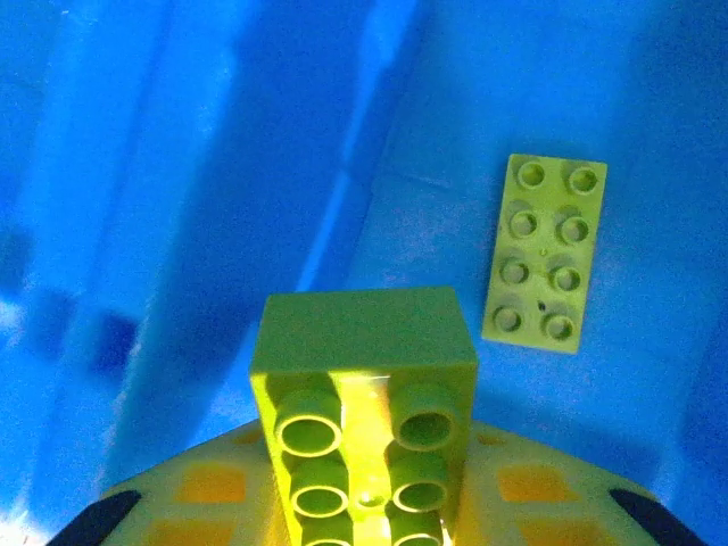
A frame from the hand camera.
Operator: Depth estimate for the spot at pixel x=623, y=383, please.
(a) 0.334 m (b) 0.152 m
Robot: (b)
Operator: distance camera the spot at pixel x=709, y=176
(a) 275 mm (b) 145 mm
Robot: (b)
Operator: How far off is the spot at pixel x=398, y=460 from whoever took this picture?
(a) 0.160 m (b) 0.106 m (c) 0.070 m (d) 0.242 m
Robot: (c)
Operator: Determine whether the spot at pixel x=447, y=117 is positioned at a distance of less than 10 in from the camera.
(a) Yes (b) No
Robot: (a)
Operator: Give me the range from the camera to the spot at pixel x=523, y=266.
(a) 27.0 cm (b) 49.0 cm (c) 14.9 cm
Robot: (c)
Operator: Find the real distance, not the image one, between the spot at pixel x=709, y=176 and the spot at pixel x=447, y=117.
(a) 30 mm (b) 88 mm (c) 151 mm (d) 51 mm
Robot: (b)
